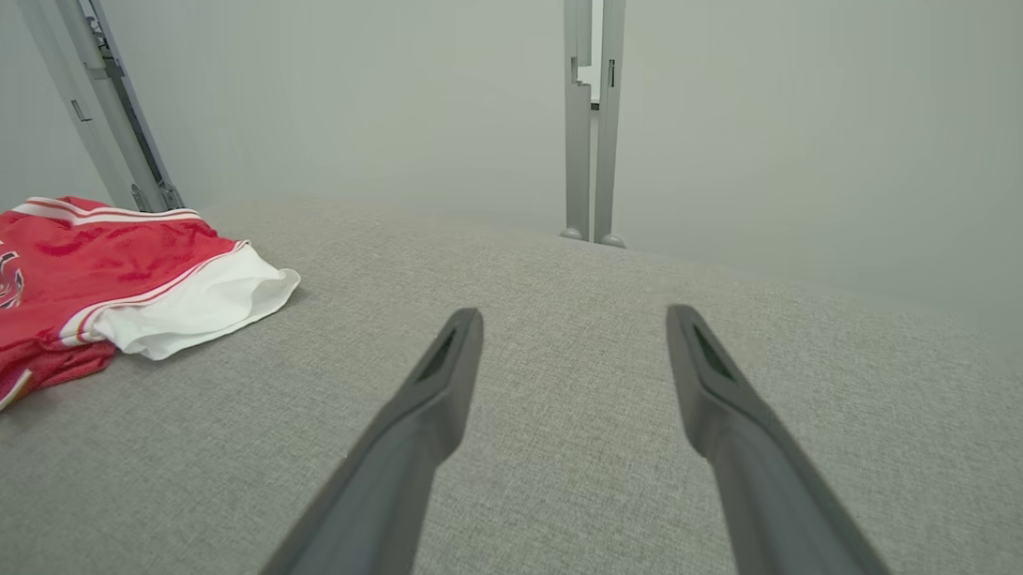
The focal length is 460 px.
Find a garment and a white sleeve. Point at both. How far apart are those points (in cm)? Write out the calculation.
Garment: pixel (109, 277), depth ≈ 34.6 cm
White sleeve: pixel (238, 288), depth ≈ 34.3 cm
Offset across the image ≈ 10.8 cm
Depth offset = 34.6 − 34.3 = 0.3 cm
Straight-line distance = √(offset across the image² + depth offset²) = √(10.8² + 0.3²) = 10.8 cm
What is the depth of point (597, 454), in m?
0.23
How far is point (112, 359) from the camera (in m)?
0.30
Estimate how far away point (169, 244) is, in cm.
39.5
